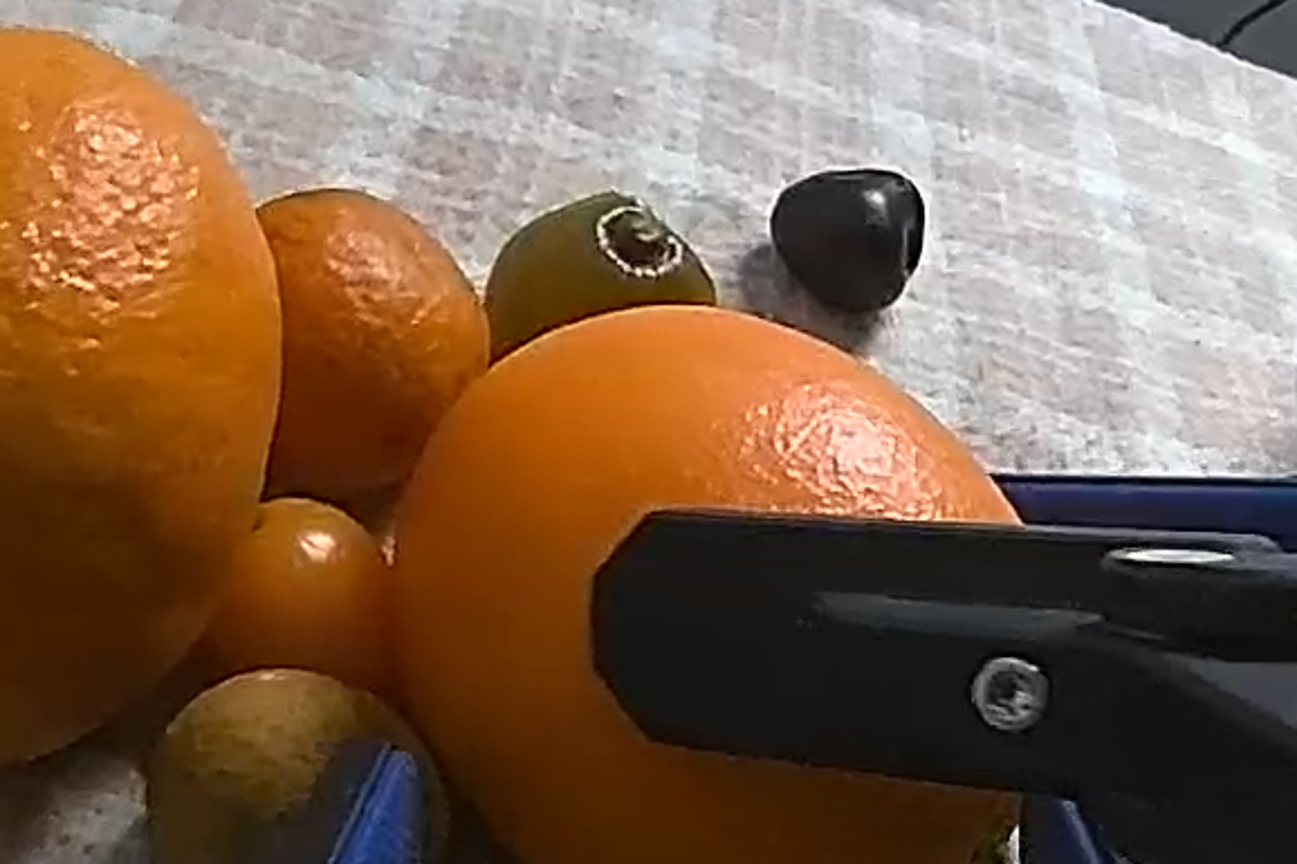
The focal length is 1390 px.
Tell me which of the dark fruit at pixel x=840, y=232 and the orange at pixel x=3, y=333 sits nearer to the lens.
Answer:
Going with the orange.
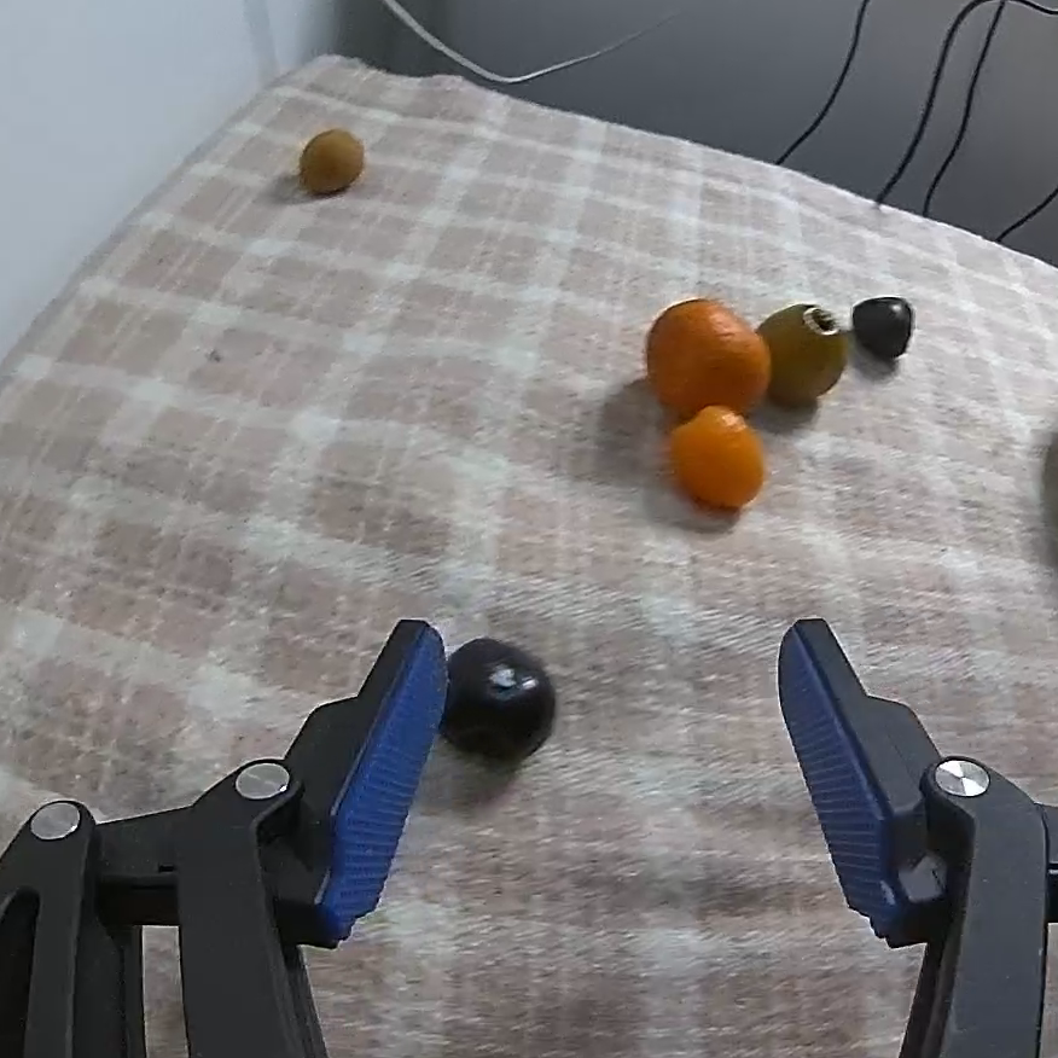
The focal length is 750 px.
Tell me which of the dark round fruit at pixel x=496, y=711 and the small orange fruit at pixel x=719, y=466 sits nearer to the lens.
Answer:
Going with the dark round fruit.
